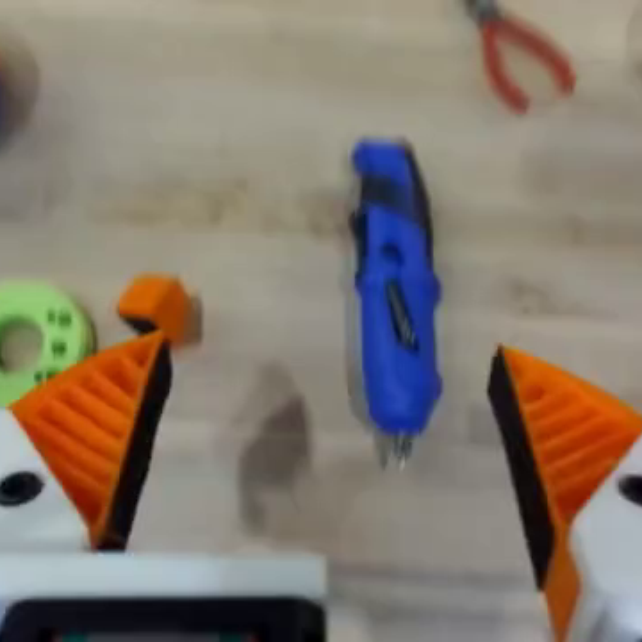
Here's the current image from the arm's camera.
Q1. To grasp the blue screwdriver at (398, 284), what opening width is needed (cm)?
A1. around 4.9 cm

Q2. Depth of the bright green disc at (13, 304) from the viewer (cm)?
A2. around 41.8 cm

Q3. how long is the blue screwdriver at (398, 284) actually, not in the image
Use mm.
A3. around 206 mm

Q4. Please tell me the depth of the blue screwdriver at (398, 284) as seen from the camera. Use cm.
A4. around 40.5 cm

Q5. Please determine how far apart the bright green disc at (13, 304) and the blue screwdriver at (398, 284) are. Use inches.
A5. around 9.7 in

